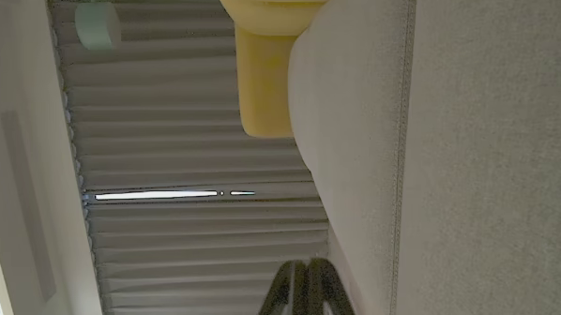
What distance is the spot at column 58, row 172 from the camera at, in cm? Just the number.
367.6
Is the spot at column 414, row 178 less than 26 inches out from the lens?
Yes.
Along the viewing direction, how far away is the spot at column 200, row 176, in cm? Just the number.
377.1
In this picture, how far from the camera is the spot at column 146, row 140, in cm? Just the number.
371.5
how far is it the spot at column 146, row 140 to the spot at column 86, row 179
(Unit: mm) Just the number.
593
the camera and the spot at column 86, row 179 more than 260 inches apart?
No.
